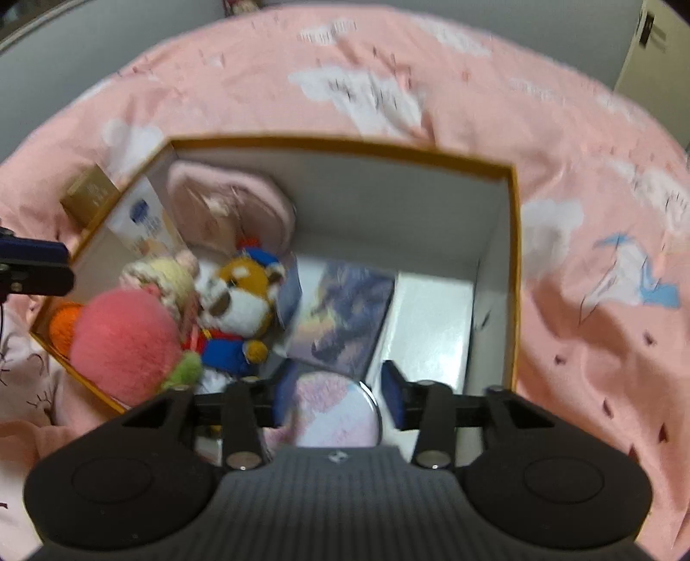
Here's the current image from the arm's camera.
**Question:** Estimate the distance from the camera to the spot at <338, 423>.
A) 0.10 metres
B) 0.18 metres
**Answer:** B

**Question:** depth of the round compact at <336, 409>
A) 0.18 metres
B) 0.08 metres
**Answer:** A

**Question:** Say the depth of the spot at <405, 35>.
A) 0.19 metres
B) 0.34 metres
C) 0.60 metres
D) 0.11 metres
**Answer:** C

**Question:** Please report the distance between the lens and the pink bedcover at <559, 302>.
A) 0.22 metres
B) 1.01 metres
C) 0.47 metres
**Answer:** A

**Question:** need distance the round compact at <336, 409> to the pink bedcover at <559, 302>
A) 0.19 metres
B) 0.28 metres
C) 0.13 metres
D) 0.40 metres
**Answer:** A

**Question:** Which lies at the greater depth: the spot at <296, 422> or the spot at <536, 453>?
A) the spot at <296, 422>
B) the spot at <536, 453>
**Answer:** A

